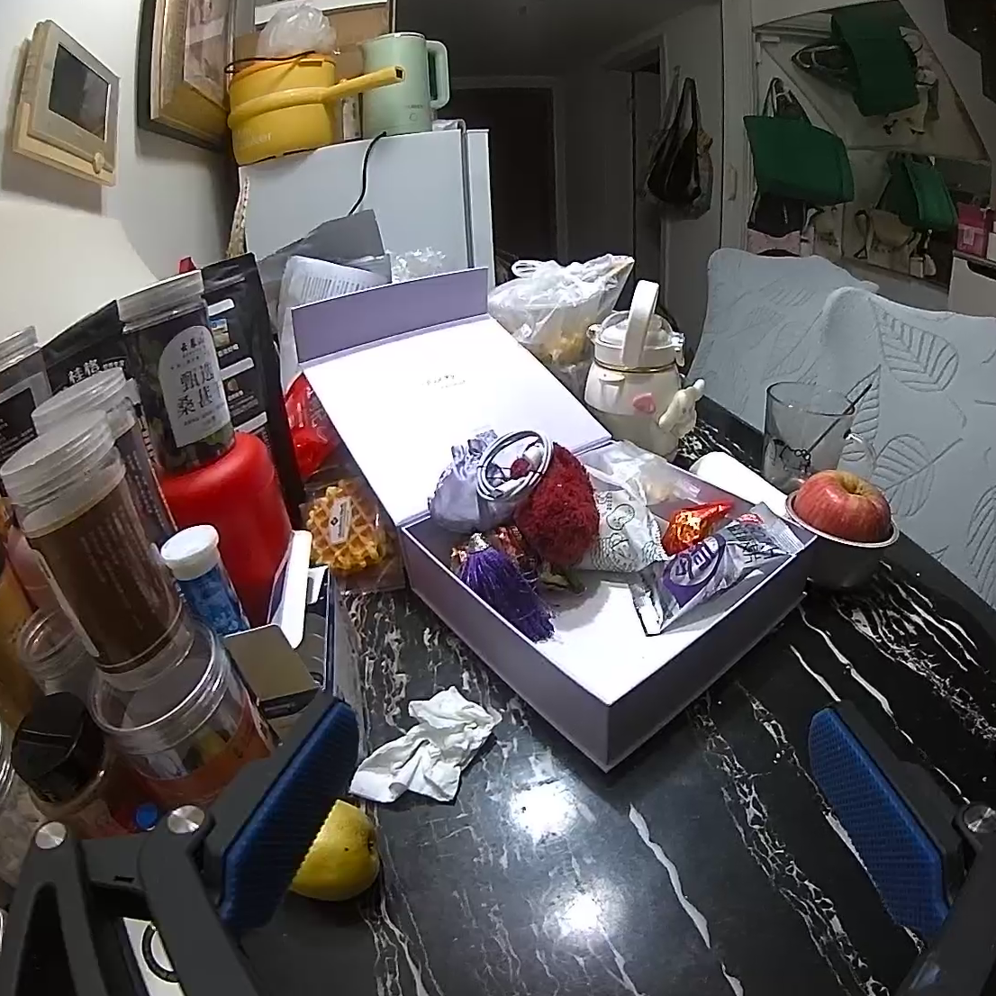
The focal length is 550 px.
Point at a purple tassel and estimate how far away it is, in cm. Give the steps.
Location: (488, 567)
Edges: (464, 548), (553, 633)
Size in the image = √((553 − 464)² + (633 − 548)²) = 123 px
True size ≈ 8.5 cm
Depth = focal length × true size / size in the image = 550 × 8.5 / 123 = 38.0 cm
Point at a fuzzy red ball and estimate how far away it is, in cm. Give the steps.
Location: (558, 519)
Edges: (532, 490), (598, 530)
Size in the image = √((598 − 532)² + (530 − 490)²) = 77 px
True size ≈ 5.4 cm
Depth = focal length × true size / size in the image = 550 × 5.4 / 77 = 38.6 cm
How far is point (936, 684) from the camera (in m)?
0.326
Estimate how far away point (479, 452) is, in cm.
42.0
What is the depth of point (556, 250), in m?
3.614
